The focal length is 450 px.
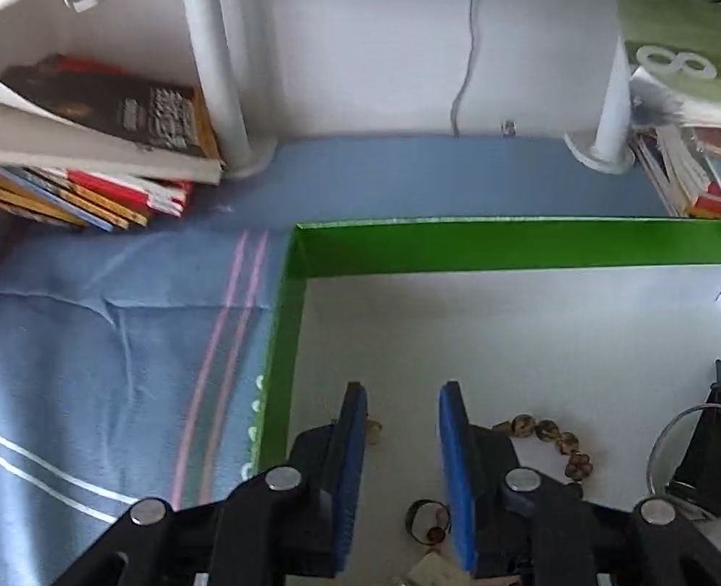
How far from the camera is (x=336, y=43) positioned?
1.190 feet

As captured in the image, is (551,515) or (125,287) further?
(125,287)

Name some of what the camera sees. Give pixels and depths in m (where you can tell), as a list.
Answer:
- green box [284, 322]: 0.178 m
- small ring [424, 522]
- bead bracelet [550, 446]

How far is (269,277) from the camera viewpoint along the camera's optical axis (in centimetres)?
28.1

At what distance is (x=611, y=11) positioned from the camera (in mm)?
306

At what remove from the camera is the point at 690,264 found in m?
0.209

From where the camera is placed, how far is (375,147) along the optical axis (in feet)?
1.319

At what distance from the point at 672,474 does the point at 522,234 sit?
0.147 metres

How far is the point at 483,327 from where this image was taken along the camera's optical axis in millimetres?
228

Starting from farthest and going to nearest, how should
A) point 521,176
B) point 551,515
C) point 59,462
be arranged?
point 521,176 > point 59,462 > point 551,515

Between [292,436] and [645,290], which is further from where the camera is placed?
[645,290]

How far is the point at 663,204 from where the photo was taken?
1.041 feet

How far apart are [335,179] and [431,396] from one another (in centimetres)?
22.1

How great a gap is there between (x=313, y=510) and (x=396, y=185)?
1.027 ft

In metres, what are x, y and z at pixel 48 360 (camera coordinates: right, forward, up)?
(-0.216, 0.250, -0.047)

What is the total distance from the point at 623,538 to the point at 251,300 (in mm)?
242

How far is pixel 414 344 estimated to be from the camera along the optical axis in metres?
0.227

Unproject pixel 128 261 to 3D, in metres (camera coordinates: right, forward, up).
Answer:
(-0.173, 0.299, 0.022)
